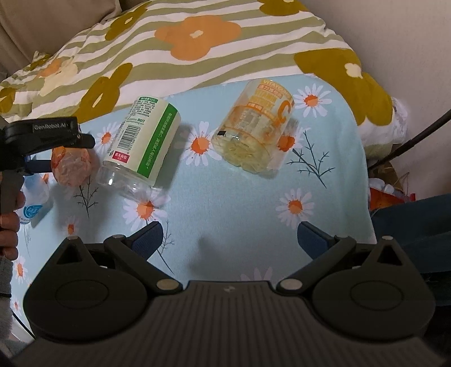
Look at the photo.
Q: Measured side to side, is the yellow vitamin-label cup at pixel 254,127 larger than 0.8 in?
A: yes
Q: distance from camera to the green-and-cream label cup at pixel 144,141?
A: The depth is 18.6 cm.
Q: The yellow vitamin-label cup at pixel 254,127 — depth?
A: I'd estimate 17.5 cm.
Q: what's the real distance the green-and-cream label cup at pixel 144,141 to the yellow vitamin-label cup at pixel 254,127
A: I'd say 10.2 cm.
